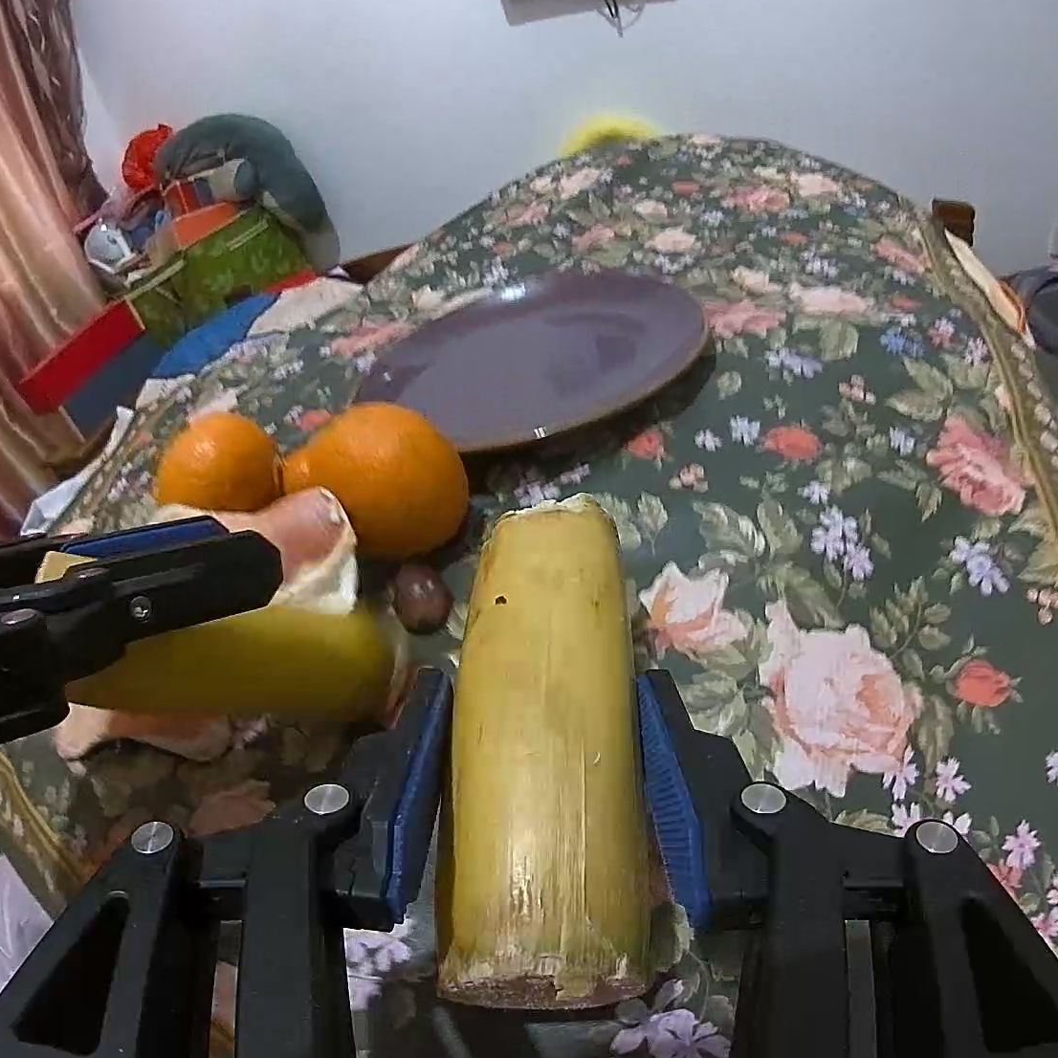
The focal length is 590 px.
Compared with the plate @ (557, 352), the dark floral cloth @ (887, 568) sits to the right in the photo.
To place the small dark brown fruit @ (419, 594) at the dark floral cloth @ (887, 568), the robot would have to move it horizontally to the right in the image.
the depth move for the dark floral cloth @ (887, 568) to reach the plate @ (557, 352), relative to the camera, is farther
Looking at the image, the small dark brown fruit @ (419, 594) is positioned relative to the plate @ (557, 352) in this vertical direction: down.
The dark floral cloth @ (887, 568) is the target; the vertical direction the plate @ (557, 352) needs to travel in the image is down.
